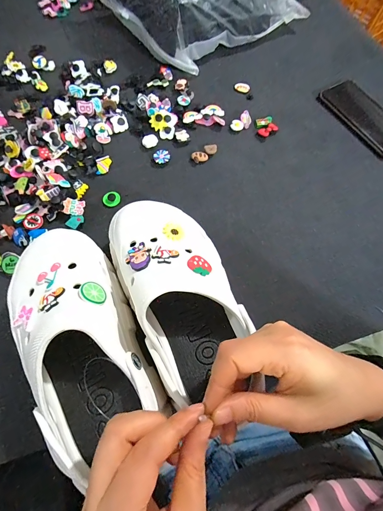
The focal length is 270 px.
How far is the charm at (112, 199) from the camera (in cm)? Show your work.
Opposite edges: (101, 199), (121, 199)
Actual size ≈ 2.8 cm
Size in the image = 121 − 101 = 20 px
Distance from the camera = focal length × actual size / size in the image = 270 × 2.8 / 20 = 37.8 cm
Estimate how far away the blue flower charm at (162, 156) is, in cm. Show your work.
Opposite edges: (152, 157), (170, 157)
Actual size ≈ 2.7 cm
Size in the image = 170 − 152 = 18 px
Distance from the camera = focal length × actual size / size in the image = 270 × 2.7 / 18 = 40.5 cm
